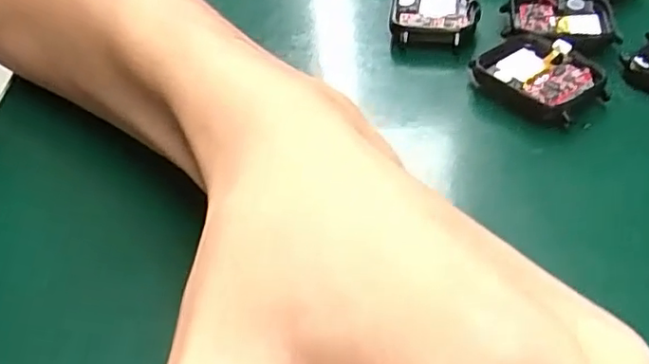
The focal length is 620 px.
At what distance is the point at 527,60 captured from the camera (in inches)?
9.76

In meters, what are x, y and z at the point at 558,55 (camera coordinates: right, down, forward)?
(0.093, -0.051, 0.247)

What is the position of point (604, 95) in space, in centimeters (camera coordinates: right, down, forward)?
(10.5, -3.2, 23.1)

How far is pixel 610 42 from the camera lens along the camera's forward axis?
26.1cm

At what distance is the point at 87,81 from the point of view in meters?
0.208

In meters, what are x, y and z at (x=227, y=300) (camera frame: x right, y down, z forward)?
(-0.019, 0.023, 0.121)

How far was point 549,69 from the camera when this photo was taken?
243 millimetres

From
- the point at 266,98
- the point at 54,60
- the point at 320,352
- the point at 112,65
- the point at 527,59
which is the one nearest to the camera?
the point at 320,352

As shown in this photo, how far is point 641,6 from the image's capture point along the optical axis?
28.9 centimetres

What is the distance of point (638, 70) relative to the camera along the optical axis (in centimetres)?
24.8

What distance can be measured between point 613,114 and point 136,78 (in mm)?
179

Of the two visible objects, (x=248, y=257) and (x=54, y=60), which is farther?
(x=54, y=60)

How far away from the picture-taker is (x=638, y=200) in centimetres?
24.1

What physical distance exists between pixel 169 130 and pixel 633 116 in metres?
0.176

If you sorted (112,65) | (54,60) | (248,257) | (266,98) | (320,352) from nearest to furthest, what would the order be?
(320,352)
(248,257)
(266,98)
(112,65)
(54,60)

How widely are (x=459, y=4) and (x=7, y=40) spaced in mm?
191

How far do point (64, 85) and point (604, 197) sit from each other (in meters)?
0.209

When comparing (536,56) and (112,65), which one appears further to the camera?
(536,56)

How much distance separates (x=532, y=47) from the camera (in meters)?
0.252

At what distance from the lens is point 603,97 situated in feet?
0.762

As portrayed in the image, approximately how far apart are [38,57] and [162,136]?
7.5 centimetres

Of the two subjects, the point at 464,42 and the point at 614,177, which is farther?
the point at 464,42

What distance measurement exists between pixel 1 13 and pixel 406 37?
0.520 ft
